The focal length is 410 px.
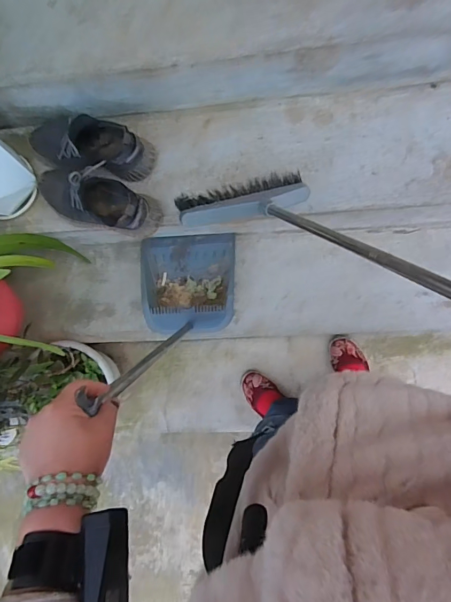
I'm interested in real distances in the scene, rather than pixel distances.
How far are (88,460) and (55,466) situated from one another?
0.090ft

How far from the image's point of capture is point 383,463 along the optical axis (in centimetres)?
27.7

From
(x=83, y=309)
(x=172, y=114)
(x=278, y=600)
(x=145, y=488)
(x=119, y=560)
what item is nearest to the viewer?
(x=278, y=600)

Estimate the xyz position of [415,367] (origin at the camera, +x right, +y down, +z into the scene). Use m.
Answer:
(0.544, 0.189, 1.189)

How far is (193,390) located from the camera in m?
1.270

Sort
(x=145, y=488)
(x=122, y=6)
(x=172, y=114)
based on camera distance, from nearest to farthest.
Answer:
(x=122, y=6) < (x=172, y=114) < (x=145, y=488)

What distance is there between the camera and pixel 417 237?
100.3cm

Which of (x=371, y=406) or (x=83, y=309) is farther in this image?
(x=83, y=309)

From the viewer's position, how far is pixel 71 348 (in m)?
1.104

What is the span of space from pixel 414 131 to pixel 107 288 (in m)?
0.811

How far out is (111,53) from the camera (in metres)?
0.768

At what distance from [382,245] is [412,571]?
0.956 meters

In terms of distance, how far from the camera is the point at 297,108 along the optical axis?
890 millimetres

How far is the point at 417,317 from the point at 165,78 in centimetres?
74.0

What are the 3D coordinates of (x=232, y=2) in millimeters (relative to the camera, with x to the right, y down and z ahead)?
(12, -526, 732)

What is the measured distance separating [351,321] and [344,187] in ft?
1.082

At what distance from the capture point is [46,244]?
103.5 cm

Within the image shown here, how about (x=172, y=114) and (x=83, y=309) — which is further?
(x=83, y=309)

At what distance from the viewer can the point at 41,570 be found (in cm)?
31.2

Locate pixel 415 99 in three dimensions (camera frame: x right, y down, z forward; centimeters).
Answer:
(38.8, -41.2, 84.7)

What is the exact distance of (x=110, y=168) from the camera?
89.8 centimetres

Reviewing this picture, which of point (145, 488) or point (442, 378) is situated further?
point (145, 488)

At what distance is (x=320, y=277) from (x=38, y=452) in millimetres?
790
